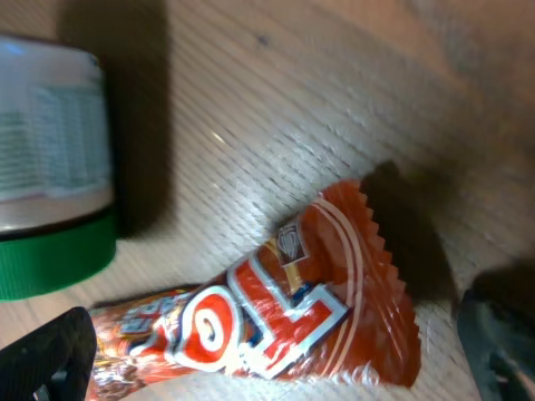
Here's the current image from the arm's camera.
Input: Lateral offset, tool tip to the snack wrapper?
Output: Right 10 mm
